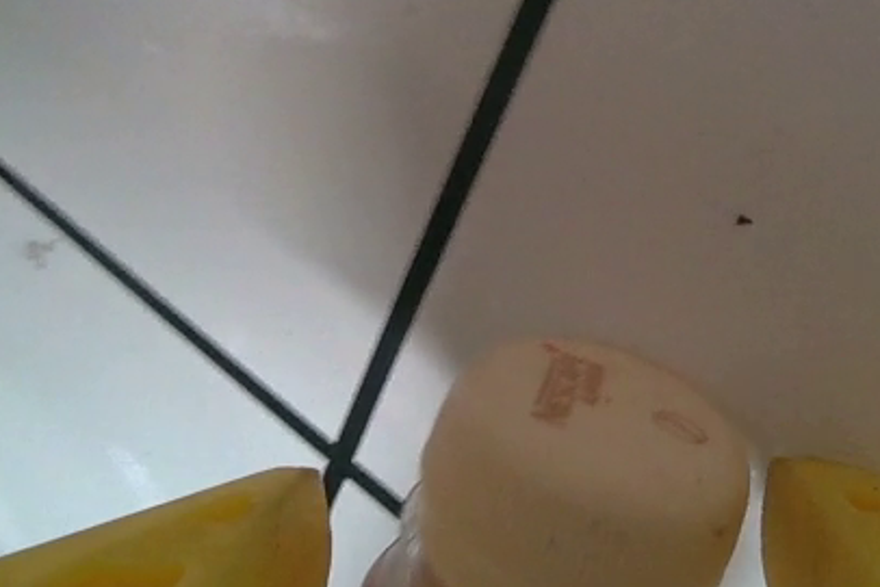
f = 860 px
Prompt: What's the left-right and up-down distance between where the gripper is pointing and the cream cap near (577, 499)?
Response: Right 0.3 centimeters; up 1.5 centimeters

